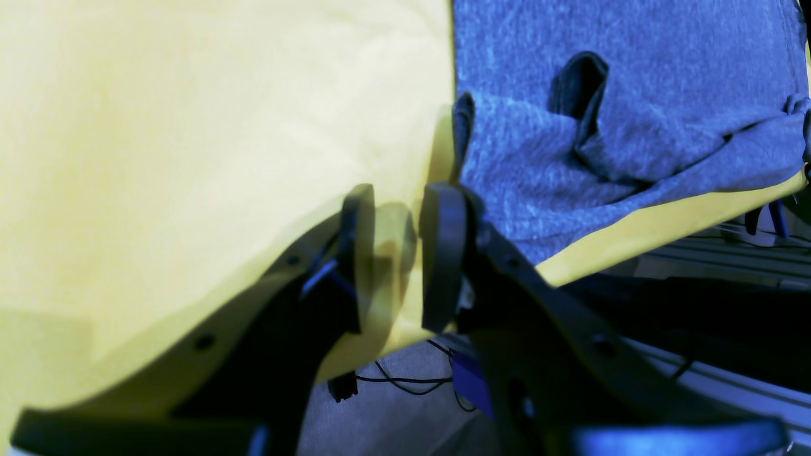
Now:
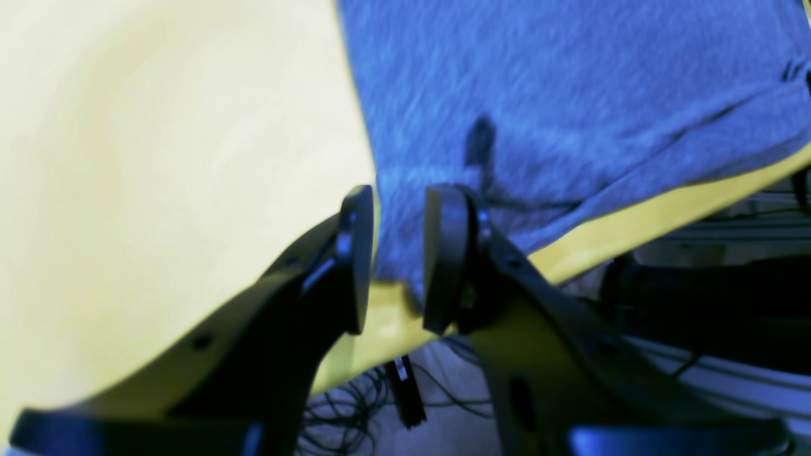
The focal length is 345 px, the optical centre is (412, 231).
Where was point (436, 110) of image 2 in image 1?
[530, 35]
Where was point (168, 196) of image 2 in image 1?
[166, 38]
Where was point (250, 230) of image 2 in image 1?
[287, 130]
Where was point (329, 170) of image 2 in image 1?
[402, 72]
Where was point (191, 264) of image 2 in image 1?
[188, 162]
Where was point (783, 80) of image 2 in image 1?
[785, 111]
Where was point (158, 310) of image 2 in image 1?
[124, 227]
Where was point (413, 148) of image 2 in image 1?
[499, 75]
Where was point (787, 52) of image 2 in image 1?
[789, 87]
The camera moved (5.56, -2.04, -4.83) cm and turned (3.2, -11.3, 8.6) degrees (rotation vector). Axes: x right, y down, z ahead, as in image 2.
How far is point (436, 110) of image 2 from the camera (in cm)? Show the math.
Match in image 1: (530, 35)
Lens distortion: small
Without the rotation = (530, 35) rotated by (-3.2, 11.3, -8.6) degrees = (575, 24)
Disparity in x = 575 - 436 = 139 px
Pixels from centre = 575 - 412 = 163 px
Depth = (focal length * move right - pixels from centre * move ahead) / disparity = (345 * 5.56 - 163 * (-4.83)) / 139 = (1918.2 - (-787.29)) / 139 = 2705.49 / 139 = 19.5 cm
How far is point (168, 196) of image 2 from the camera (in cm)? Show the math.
Match in image 1: (166, 38)
Lens distortion: small
Without the rotation = (166, 38) rotated by (-3.2, 11.3, -8.6) degrees = (241, 111)
Disparity in y = 111 - 196 = -85 px
Pixels from centre = 111 - 231 = -120 px
Depth = (focal length * move down - pixels from centre * move ahead) / disparity = (345 * (-2.04) - (-120) * (-4.83)) / (-85) = (-703.8 - 579.6) / (-85) = -1283.4 / (-85) = 15.1 cm
